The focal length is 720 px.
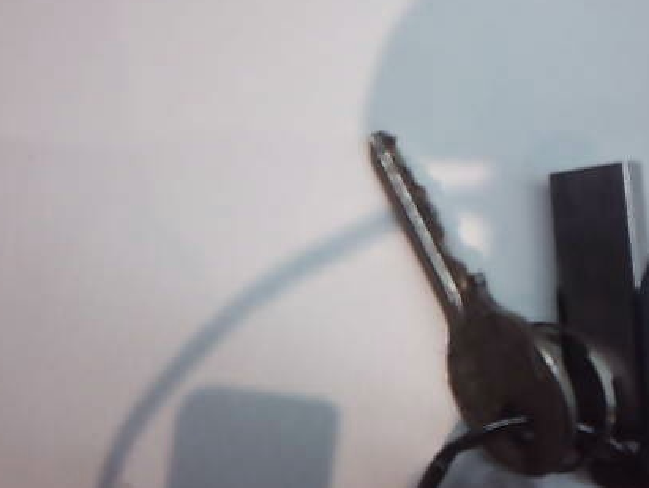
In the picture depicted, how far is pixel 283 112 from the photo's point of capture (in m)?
0.121

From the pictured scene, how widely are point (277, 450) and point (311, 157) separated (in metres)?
0.049

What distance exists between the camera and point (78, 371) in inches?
5.40

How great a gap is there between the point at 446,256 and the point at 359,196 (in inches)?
0.75

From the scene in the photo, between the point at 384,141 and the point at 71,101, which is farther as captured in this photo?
the point at 71,101

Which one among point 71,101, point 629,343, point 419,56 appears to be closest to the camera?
point 629,343

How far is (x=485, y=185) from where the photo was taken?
0.107 m

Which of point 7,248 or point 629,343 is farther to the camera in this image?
point 7,248

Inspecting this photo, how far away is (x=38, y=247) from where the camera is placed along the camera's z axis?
0.141 meters

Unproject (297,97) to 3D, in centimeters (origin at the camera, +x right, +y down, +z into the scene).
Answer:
(-0.4, -2.5, 12.0)

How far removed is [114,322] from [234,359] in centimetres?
2.5

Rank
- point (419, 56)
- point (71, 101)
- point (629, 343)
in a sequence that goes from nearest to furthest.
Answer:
point (629, 343) < point (419, 56) < point (71, 101)

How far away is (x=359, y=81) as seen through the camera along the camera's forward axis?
116mm

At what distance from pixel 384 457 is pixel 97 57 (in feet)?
0.290

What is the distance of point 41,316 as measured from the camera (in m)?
0.141

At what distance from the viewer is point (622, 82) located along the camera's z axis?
0.327ft

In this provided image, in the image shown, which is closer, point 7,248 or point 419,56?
point 419,56

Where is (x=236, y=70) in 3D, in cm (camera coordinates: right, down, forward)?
(-1.5, -3.0, 12.5)

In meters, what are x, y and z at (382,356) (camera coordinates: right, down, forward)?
(0.009, 0.018, 0.114)

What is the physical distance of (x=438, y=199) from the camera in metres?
0.110

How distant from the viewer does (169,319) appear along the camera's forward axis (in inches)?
5.10

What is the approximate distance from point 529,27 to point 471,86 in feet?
0.040

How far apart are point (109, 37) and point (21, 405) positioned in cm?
7.1
